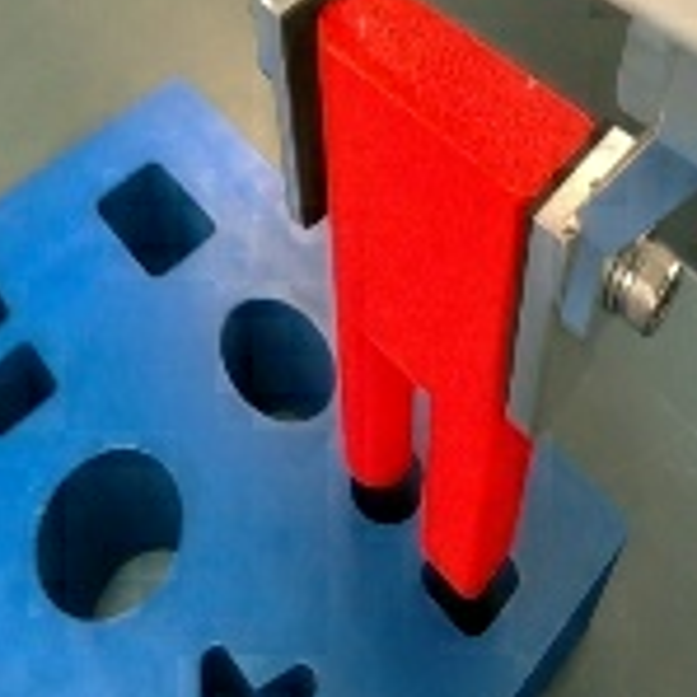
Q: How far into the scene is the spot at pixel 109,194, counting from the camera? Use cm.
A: 29 cm
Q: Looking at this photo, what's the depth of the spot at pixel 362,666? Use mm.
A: 191 mm
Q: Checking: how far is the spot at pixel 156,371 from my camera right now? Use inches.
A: 10 in
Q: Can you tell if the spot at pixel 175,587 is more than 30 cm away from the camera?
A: No
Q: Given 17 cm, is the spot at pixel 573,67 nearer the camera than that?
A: No
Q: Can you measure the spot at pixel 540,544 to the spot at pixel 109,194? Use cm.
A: 19 cm
